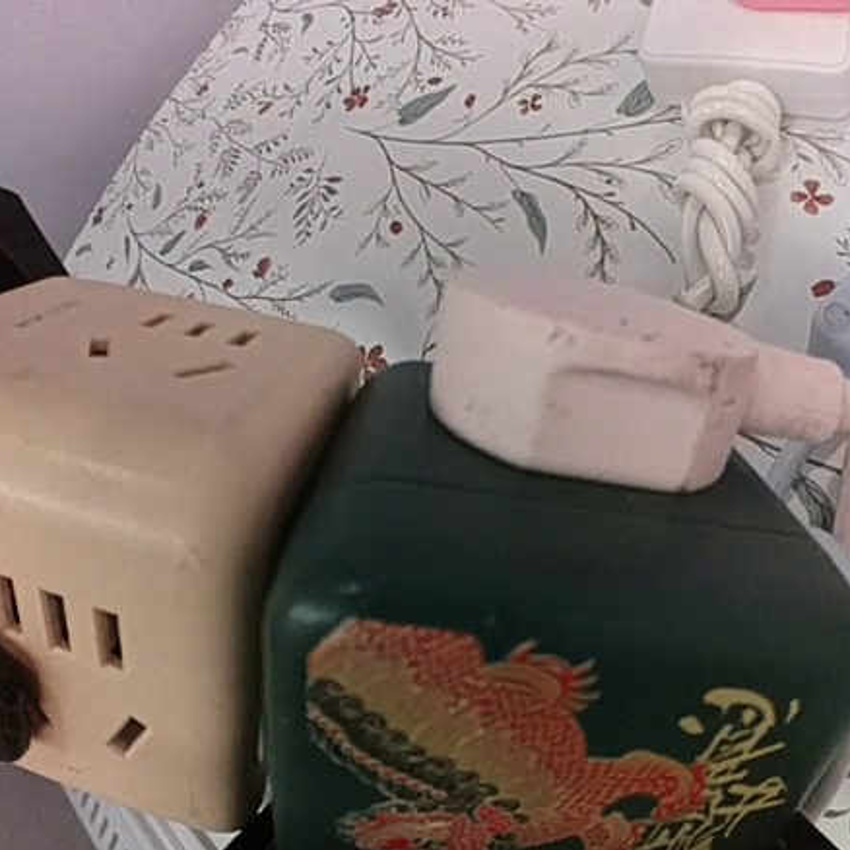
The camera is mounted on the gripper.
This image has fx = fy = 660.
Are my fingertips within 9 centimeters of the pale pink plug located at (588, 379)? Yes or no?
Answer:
yes
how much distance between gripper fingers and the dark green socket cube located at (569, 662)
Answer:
~59 millimeters
